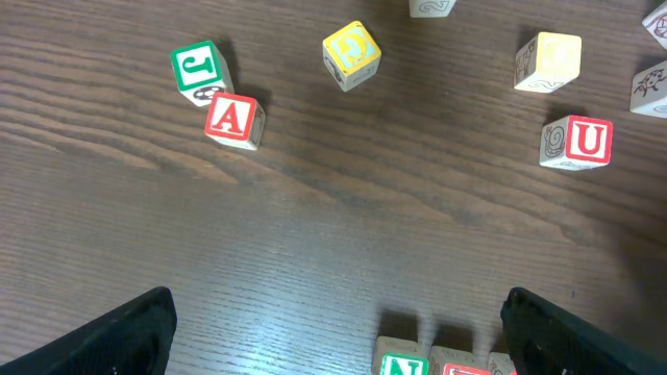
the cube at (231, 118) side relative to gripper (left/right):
left
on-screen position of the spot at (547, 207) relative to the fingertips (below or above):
above
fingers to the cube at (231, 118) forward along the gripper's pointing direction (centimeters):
14.9
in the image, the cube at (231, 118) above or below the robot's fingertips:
above
